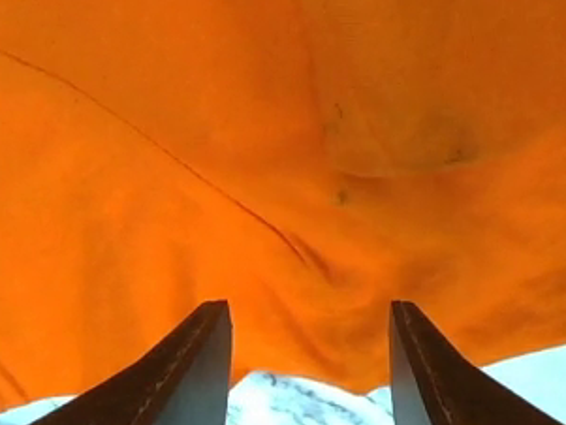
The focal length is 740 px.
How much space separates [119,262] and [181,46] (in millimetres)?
73

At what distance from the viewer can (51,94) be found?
0.182 metres

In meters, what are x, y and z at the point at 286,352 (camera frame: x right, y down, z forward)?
(0.001, 0.043, 0.225)

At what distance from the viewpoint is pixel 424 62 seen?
0.455ft

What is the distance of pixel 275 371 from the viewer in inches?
9.30

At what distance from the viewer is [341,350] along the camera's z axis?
0.215 meters

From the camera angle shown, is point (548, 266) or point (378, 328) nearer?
point (548, 266)

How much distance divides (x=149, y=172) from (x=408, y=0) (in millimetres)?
84

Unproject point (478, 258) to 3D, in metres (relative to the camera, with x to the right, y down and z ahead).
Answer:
(0.050, 0.012, 0.185)

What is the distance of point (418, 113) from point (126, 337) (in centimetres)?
12.6

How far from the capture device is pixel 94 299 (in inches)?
9.08

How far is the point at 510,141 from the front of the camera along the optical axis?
0.144 metres

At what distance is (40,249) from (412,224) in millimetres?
113

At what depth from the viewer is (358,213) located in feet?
0.594

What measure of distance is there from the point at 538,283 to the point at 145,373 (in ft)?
0.390

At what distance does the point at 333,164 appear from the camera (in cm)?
17.5

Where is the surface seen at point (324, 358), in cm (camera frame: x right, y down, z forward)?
(1.2, 4.3, 21.8)

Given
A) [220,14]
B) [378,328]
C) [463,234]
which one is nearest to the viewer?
[220,14]

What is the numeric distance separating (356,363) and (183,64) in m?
0.100

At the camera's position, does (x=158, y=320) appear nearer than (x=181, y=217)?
No

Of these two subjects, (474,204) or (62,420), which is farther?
(474,204)

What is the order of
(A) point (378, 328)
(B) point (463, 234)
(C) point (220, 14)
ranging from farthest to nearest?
1. (A) point (378, 328)
2. (B) point (463, 234)
3. (C) point (220, 14)

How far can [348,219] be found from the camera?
0.183 m
